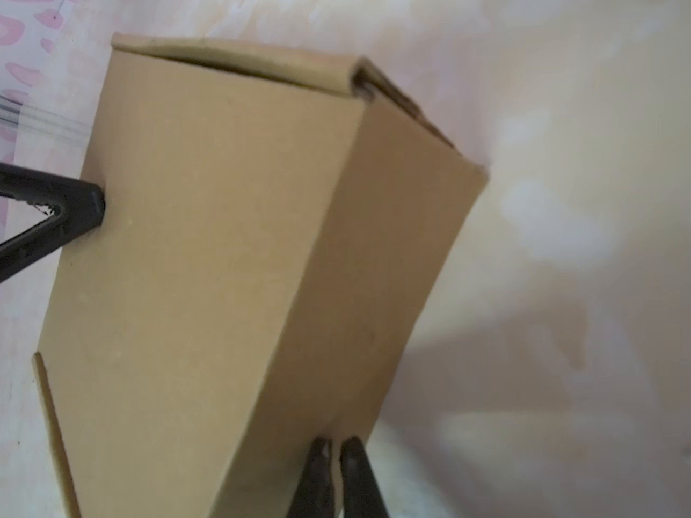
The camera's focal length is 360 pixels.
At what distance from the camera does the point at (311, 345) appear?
7.7 cm
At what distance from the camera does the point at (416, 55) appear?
11.5 cm
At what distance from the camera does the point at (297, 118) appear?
7.2 cm
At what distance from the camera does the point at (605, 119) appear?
8.3 cm
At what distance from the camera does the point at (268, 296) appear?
7.4 cm
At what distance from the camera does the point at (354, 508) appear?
7.0 cm
